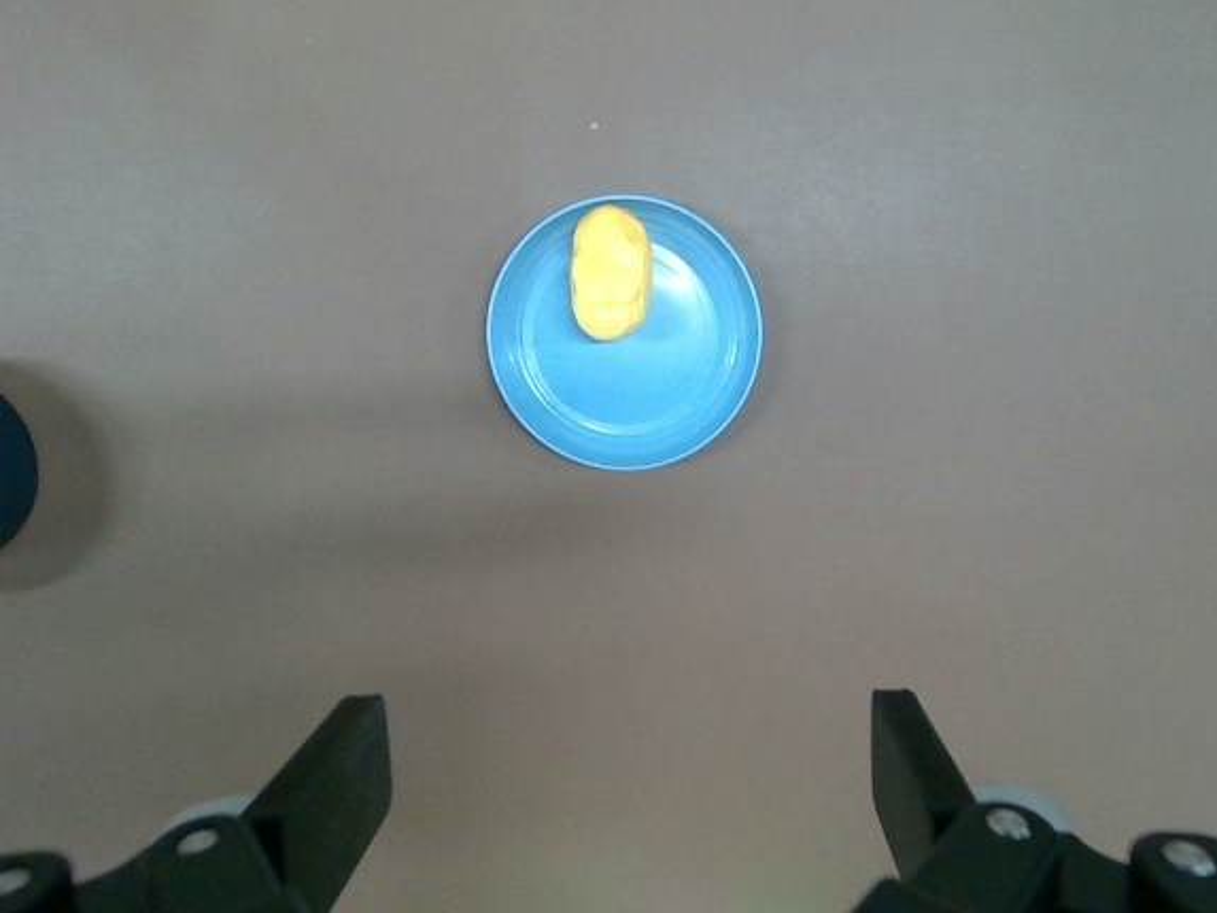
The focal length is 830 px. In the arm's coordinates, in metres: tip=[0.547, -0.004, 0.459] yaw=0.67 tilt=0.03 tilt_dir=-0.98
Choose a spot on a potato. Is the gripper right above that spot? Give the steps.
Potato: pixel (610, 274)
Where the gripper would land: (665, 400)
Error right in the picture: about -0.034 m
Error up in the picture: about 0.092 m
Picture right, in the arm's axes = (cos(yaw), sin(yaw)) = (cos(0.67), sin(0.67)) = (0.784, 0.621)
Picture up, in the arm's axes = (-sin(yaw), cos(yaw)) = (-0.621, 0.784)
Move = error right * picture right + error up * picture up = -0.034 * (0.784, 0.621) + 0.092 * (-0.621, 0.784) = (-0.084, 0.051) m
New position = tip + move = (0.547, -0.004) + (-0.084, 0.051) = (0.463, 0.047) m
Length of the move = sqrt((-0.084)^2 + 0.051^2) = 0.098 m
Lined up (within 0.02 m)? 0.098 >= 0.02, so no
